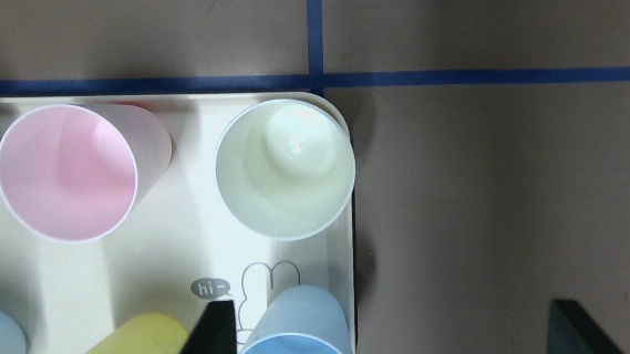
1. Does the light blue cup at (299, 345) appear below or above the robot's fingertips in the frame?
below
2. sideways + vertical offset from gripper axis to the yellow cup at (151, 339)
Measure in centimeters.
15 cm to the left, 10 cm down
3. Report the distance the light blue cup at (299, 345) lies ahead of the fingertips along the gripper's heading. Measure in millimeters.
170 mm
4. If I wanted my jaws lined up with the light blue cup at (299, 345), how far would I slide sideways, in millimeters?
51 mm to the left
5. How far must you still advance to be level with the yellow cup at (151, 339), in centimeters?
16 cm
